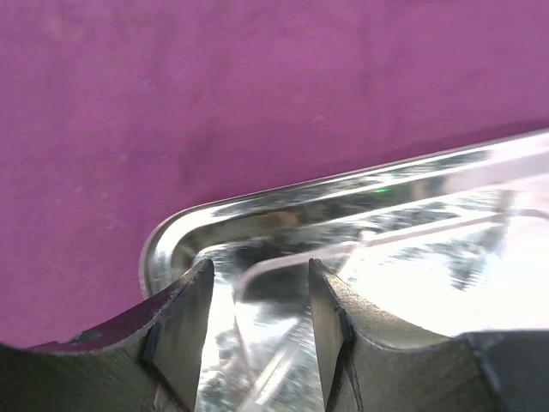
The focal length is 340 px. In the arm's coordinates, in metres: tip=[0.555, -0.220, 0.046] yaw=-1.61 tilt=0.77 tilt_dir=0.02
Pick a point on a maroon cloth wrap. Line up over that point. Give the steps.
Maroon cloth wrap: pixel (147, 109)
Where the gripper would land: (265, 255)
Error right in the image: about -0.058 m
Error up in the image: about 0.072 m
Image right, in the arm's axes = (cos(yaw), sin(yaw)) = (cos(-1.61), sin(-1.61)) = (-0.039, -0.999)
Image up, in the arm's axes = (-sin(yaw), cos(yaw)) = (0.999, -0.039)
Move = error right * image right + error up * image up = -0.058 * (-0.039, -0.999) + 0.072 * (0.999, -0.039) = (0.074, 0.055) m
New position = tip + move = (0.555, -0.220) + (0.074, 0.055) = (0.629, -0.165) m
Distance to move = sqrt(0.074^2 + 0.055^2) = 0.092 m
Lined up to begin with (within 0.02 m)? 0.092 >= 0.02, so no
